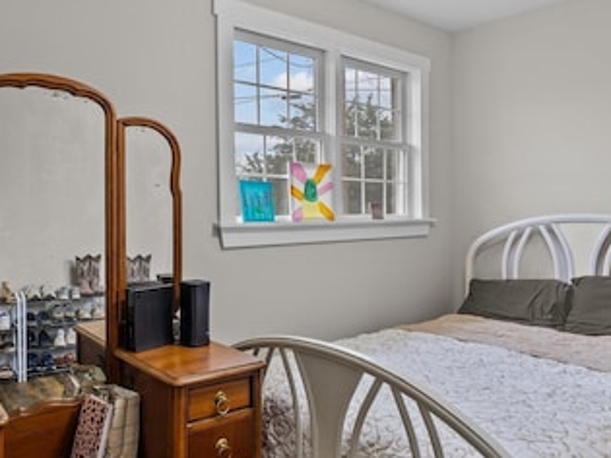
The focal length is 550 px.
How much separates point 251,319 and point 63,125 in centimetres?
126

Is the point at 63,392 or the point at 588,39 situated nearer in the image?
the point at 63,392

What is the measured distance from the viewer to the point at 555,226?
132 inches

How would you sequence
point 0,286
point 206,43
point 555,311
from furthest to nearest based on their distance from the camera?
point 555,311 > point 206,43 > point 0,286

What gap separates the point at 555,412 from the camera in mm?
1837

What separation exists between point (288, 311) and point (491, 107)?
200 centimetres

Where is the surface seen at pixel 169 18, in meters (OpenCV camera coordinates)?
(-0.60, -0.91, 2.36)

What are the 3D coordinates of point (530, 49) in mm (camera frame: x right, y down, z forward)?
(1377, -1104, 3478)

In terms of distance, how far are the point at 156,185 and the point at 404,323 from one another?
201 cm

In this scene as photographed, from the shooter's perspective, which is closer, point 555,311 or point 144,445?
point 144,445

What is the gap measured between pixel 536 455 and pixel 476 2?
266cm

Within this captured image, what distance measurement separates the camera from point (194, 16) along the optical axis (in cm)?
244

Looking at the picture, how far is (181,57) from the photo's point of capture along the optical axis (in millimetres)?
2388

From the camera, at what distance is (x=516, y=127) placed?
357cm

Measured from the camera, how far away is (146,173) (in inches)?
80.0

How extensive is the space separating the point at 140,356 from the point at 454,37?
10.2 feet

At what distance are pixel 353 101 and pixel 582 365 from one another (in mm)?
1873

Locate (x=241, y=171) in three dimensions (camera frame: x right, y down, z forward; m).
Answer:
(-0.34, -0.29, 2.78)

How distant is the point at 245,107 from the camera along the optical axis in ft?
9.09

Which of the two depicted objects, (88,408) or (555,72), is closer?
(88,408)

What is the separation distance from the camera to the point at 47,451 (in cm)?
175

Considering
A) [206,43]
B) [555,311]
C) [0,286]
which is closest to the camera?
[0,286]

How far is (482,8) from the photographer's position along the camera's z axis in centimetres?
340
